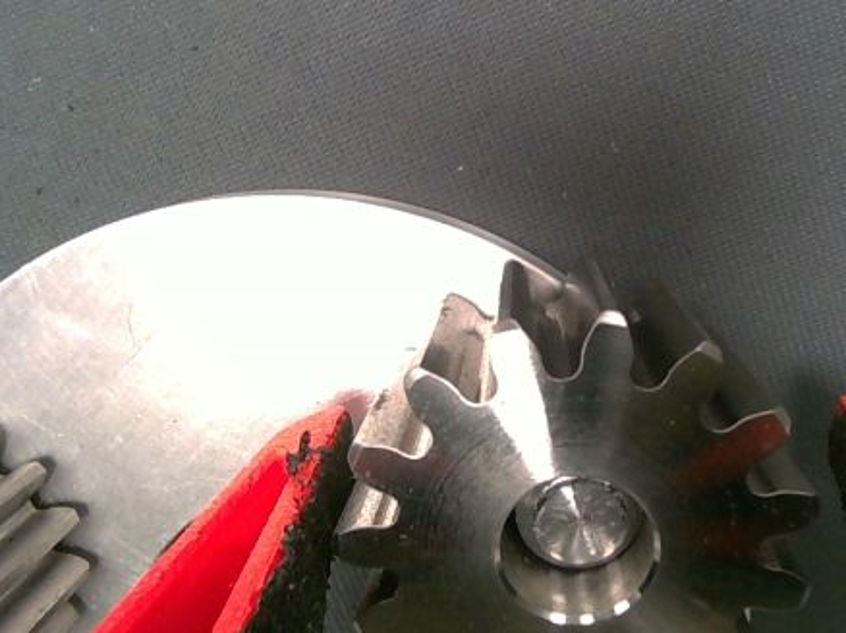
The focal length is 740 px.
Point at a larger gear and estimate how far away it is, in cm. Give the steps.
Position in the image: (481, 489)
Endpoints: (357, 481), (813, 493)
Size in the image = sqrt((813 - 357)^2 + (493 - 481)^2) = 456 px
True size ≈ 4.8 cm
Distance from the camera = focal length * true size / size in the image = 740 * 4.8 / 456 = 7.8 cm
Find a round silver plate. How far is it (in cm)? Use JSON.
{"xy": [196, 342], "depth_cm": 9.9}
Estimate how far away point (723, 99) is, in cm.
10.2
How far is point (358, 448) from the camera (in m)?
0.08
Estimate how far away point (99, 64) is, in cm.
9.8
